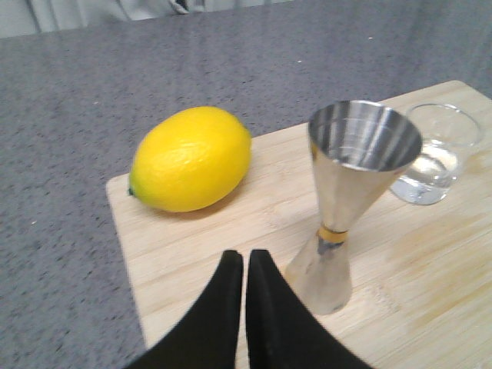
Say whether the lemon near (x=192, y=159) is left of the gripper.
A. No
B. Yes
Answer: B. Yes
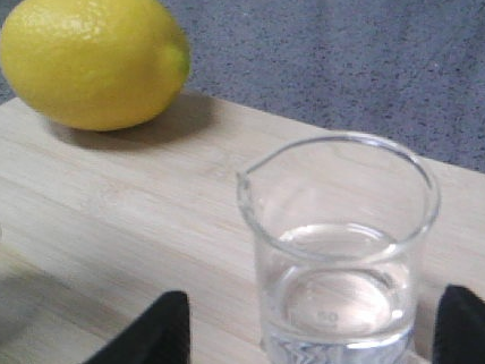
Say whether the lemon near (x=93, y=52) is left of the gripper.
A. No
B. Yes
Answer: B. Yes
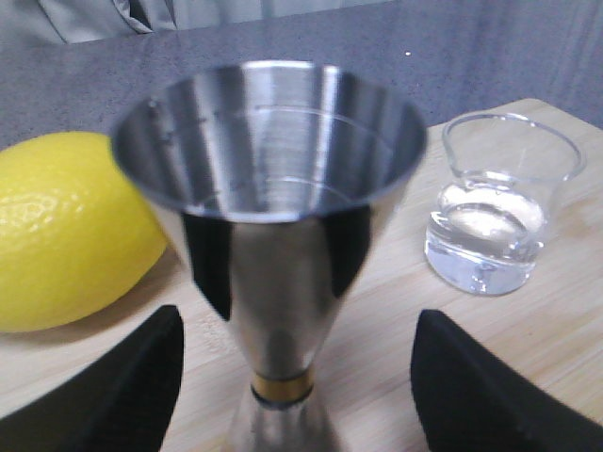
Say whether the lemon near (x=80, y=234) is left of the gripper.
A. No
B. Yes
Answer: B. Yes
